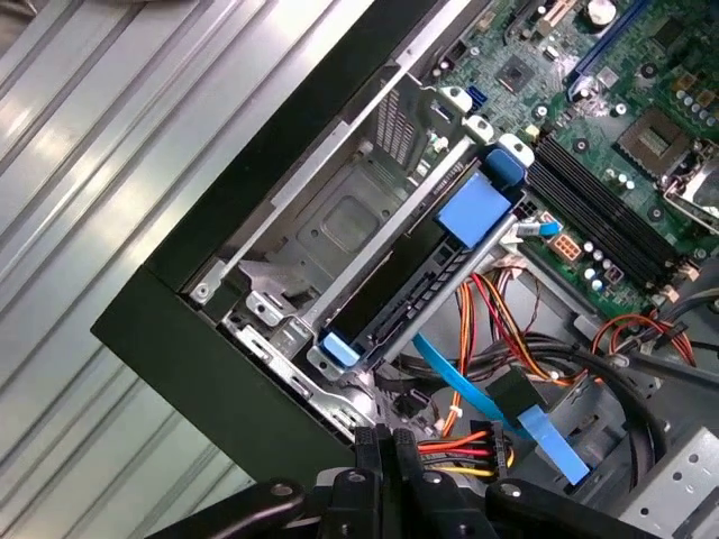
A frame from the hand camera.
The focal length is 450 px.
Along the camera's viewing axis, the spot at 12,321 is fourteen inches out.
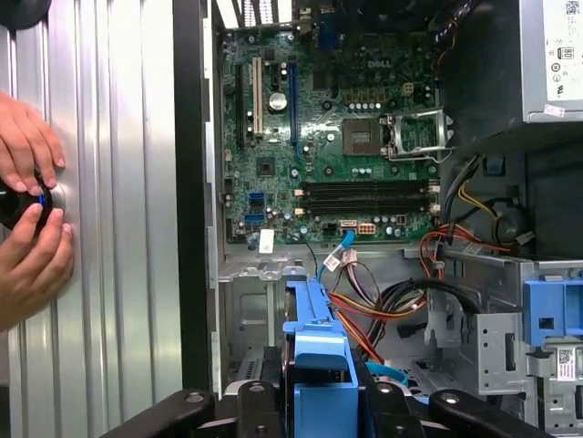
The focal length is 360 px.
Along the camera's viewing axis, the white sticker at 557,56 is eleven inches out.
